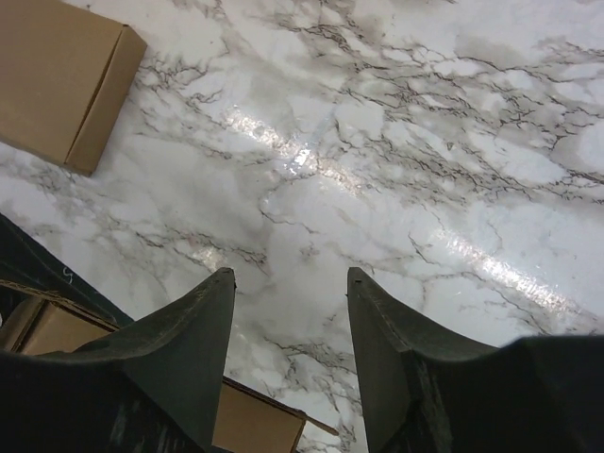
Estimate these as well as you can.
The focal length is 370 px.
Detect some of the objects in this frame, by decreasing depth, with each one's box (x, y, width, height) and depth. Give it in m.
1. brown cardboard box: [0, 0, 146, 175]; 0.322 m
2. brown cardboard box: [0, 296, 337, 157]; 0.163 m

